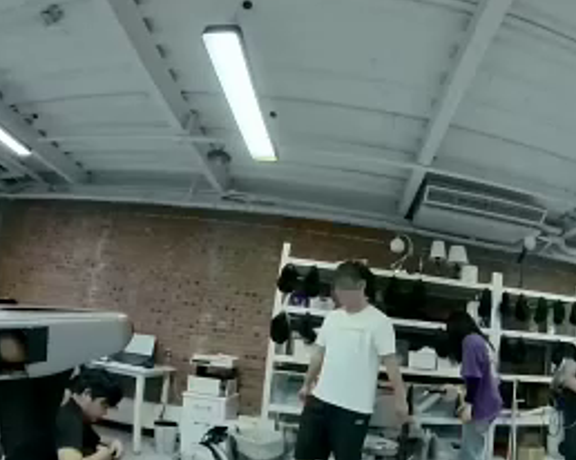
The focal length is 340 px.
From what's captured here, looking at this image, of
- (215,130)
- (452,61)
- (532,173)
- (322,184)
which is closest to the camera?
(452,61)

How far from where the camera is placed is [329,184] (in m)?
3.807

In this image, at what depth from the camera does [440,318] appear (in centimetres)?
294.6

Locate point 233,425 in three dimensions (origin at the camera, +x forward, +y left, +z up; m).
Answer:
(2.601, 0.540, -1.567)

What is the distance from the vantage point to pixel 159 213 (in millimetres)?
4205

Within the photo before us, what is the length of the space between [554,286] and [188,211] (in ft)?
14.621

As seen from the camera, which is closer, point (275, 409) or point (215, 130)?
point (275, 409)

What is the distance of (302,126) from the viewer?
300.2 centimetres

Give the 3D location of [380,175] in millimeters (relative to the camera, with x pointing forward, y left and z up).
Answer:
(3393, -906, 576)

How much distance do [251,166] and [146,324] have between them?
79.81 inches

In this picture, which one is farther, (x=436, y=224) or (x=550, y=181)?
(x=436, y=224)

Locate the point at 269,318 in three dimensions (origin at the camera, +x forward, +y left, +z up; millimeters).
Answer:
(3525, 220, -899)

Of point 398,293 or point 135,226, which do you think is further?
point 135,226

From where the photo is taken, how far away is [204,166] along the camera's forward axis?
3528 millimetres

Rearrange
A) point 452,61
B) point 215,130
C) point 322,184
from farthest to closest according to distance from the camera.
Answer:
1. point 322,184
2. point 215,130
3. point 452,61

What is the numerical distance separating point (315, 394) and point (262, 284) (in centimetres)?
181.6

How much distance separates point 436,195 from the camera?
9.773ft

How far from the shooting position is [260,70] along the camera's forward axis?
2.494 meters

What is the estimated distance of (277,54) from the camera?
232.5 centimetres

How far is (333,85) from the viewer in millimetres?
2472

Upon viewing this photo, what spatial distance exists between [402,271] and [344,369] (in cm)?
137.9

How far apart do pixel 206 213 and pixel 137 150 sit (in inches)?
39.93

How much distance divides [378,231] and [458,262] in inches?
41.42
